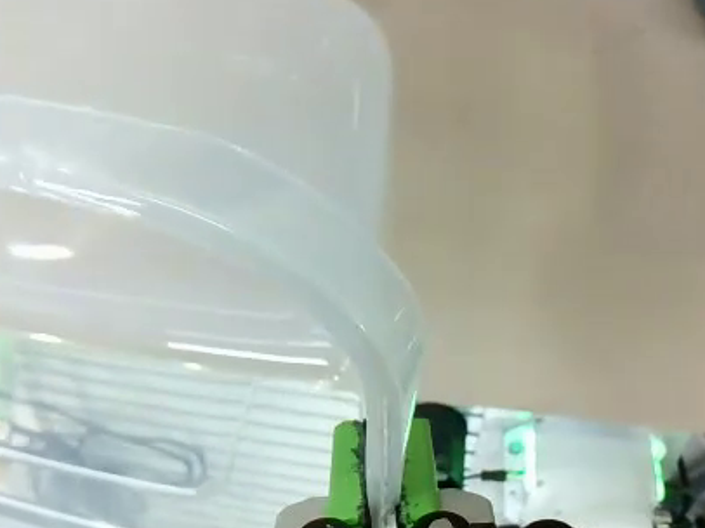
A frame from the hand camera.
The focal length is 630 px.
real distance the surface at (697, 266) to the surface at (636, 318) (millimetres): 57
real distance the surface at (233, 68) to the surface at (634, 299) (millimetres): 296
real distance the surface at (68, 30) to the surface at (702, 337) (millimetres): 470
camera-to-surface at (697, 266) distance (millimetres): 379
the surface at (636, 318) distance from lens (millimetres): 406
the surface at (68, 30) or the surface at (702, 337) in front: surface at (68, 30)
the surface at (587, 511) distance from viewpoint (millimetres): 499
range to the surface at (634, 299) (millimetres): 400
